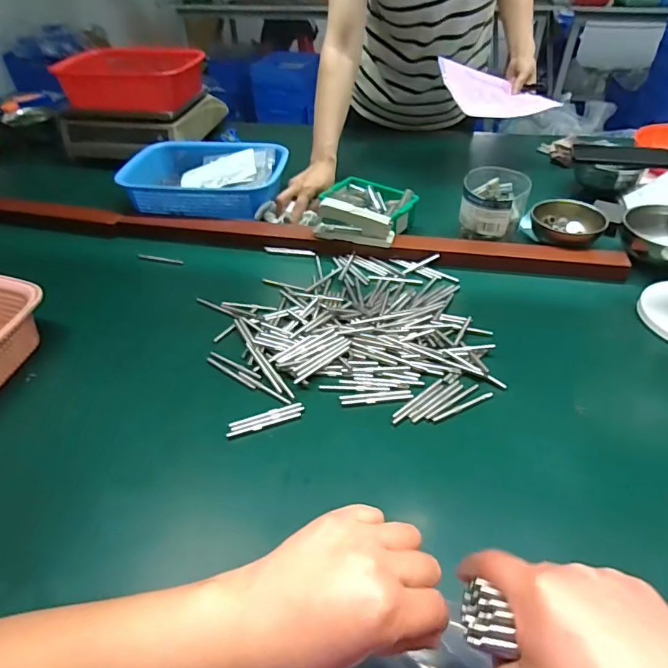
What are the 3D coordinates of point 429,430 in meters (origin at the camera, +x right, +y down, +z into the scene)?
(0.098, 0.100, 0.486)

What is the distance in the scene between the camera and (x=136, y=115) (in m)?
0.958

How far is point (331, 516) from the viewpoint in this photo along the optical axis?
26.7cm

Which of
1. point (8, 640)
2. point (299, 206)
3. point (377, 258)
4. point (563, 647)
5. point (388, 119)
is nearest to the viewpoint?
point (563, 647)

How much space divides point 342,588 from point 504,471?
11.03 inches

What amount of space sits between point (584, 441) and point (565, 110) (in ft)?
8.323

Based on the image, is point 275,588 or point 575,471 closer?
point 275,588

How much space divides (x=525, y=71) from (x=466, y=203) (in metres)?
0.484

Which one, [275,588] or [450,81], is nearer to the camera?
[275,588]

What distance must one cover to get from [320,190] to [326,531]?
2.187 ft

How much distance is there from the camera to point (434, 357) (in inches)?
21.70

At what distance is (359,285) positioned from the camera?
0.682m

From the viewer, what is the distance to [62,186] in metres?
1.253

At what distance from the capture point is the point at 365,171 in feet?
4.140

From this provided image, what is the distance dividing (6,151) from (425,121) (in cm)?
99.6

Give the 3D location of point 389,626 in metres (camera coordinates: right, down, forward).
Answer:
(0.027, 0.141, 0.226)

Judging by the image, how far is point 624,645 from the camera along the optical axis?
20.5cm

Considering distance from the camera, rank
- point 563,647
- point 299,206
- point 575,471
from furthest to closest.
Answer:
1. point 299,206
2. point 575,471
3. point 563,647

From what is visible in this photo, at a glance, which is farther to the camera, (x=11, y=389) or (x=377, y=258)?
(x=377, y=258)

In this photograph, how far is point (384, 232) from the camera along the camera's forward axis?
0.719 meters

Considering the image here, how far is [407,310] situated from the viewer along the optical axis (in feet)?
2.023

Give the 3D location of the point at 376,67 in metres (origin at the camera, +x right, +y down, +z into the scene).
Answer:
(0.097, -0.605, 1.069)

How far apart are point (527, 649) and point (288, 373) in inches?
14.21
